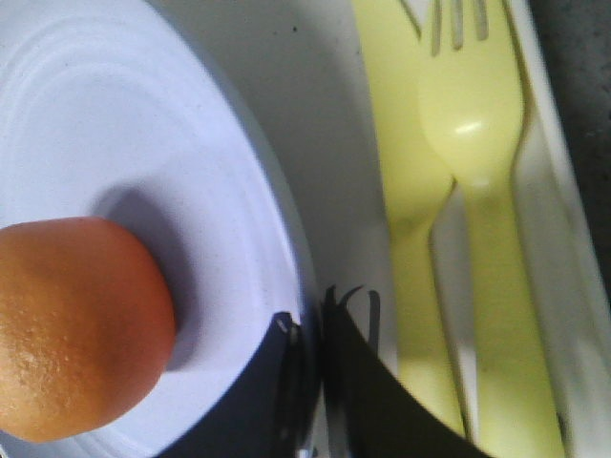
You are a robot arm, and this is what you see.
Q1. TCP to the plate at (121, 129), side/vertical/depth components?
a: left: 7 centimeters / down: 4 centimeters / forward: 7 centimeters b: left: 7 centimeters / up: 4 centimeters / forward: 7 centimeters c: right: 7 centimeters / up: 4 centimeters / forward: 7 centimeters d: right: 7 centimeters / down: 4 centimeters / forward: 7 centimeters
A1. b: left: 7 centimeters / up: 4 centimeters / forward: 7 centimeters

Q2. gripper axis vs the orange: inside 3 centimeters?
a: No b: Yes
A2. a: No

